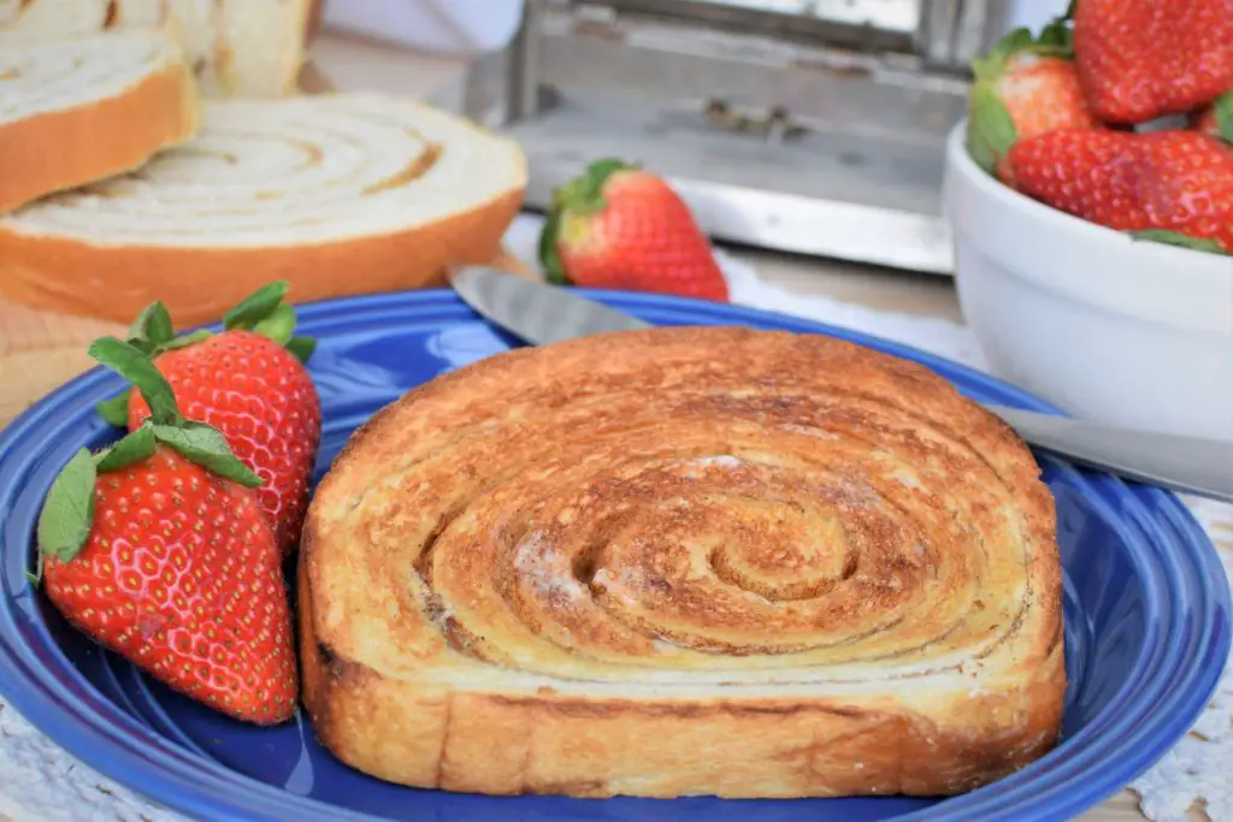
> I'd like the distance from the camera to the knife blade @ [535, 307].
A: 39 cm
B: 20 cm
A
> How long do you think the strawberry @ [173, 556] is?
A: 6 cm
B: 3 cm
A
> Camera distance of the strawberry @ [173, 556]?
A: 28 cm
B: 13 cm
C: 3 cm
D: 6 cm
A
